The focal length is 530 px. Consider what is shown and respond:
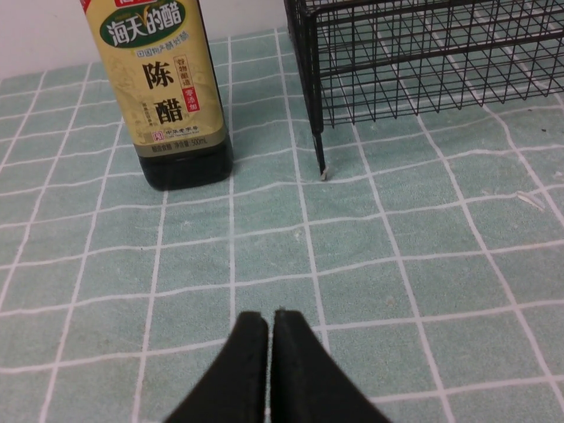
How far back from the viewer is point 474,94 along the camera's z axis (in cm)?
41.8

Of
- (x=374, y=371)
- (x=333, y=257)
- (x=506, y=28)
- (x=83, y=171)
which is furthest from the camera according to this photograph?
(x=506, y=28)

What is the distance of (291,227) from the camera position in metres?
0.33

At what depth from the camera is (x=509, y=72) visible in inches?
16.62

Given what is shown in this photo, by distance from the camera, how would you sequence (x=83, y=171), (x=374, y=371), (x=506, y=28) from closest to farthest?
1. (x=374, y=371)
2. (x=83, y=171)
3. (x=506, y=28)

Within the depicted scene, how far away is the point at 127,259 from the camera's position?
1.064 ft

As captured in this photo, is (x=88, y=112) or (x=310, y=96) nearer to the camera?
(x=310, y=96)

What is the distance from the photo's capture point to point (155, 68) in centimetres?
30.7

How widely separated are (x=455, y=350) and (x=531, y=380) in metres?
0.03

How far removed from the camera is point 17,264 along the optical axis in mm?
329

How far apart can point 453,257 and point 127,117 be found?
0.21m

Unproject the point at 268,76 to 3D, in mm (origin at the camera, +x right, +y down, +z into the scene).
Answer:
(-13, -122, 479)

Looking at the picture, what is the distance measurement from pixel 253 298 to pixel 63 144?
9.33 inches

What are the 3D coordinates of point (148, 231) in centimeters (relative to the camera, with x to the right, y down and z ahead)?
(-8.7, 1.3, 34.2)

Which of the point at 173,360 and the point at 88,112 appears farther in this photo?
the point at 88,112

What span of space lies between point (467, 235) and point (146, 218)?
202 mm

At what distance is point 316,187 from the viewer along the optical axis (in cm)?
35.8

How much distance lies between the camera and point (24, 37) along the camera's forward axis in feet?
1.70

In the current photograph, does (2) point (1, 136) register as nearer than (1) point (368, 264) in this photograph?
No

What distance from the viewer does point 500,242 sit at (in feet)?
1.00

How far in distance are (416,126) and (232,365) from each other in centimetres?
33.9

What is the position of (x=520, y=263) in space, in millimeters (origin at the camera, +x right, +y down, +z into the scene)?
(129, 28, 293)

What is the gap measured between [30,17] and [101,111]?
0.446 ft
